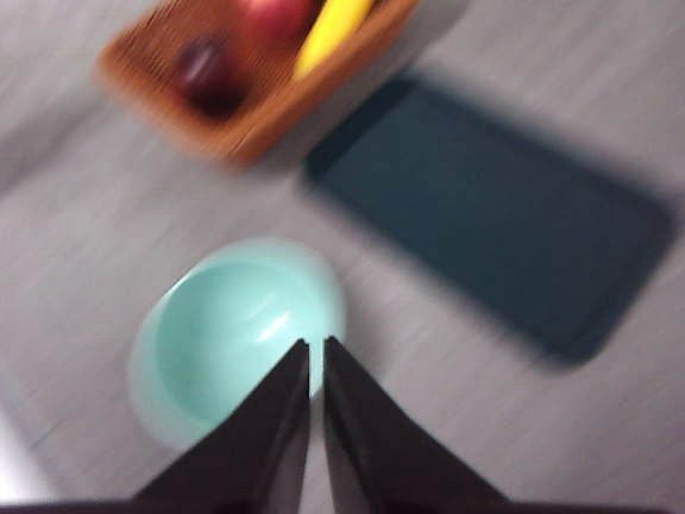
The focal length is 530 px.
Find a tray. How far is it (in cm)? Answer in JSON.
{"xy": [496, 211], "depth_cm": 41.7}
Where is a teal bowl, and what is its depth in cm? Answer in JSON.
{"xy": [236, 339], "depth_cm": 37.8}
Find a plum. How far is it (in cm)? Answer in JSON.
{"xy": [206, 67], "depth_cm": 46.2}
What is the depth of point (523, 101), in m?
0.48
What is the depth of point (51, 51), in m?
0.61
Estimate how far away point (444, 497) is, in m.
0.07
